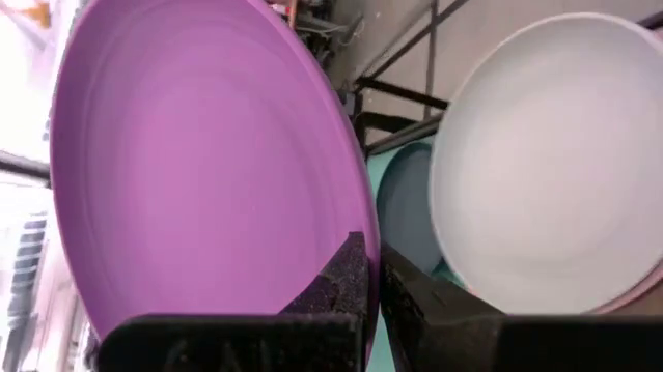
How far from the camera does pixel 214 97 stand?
0.479 ft

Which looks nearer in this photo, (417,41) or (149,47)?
(149,47)

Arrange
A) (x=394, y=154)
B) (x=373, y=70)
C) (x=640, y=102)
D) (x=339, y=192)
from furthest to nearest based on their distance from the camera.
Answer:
1. (x=373, y=70)
2. (x=394, y=154)
3. (x=640, y=102)
4. (x=339, y=192)

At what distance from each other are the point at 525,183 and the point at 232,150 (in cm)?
21.5

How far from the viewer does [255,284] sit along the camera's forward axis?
0.15m

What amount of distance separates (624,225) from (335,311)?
8.10 inches

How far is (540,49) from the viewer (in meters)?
0.22

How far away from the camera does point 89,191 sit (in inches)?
7.68

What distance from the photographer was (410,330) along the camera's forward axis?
66 millimetres

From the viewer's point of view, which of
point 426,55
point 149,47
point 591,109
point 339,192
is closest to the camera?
point 339,192

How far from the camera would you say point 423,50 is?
2.05m

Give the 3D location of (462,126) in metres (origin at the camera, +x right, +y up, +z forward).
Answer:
(0.113, 0.051, 0.288)

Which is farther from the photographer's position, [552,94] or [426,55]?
[426,55]

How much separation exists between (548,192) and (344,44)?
350.2 cm

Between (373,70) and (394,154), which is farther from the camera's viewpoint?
(373,70)

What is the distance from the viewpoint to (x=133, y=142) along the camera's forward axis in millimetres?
179

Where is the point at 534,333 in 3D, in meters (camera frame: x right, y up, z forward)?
(0.021, -0.015, 0.035)

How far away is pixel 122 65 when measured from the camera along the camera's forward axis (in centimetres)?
16.5

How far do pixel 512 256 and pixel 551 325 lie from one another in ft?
0.81

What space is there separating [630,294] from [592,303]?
17 millimetres

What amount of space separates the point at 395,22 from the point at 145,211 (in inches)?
104.04

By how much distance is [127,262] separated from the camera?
19.1 cm

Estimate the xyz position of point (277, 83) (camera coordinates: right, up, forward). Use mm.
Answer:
(-20, 37, 122)
